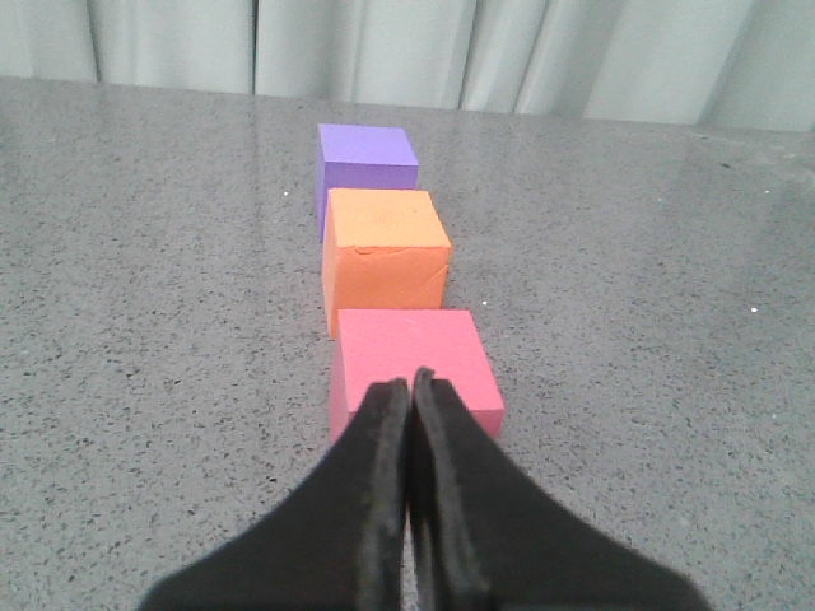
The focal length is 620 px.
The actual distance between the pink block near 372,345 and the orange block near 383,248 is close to 7 cm.
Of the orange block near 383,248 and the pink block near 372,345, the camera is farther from the orange block.
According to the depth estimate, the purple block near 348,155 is 39 cm from the camera.
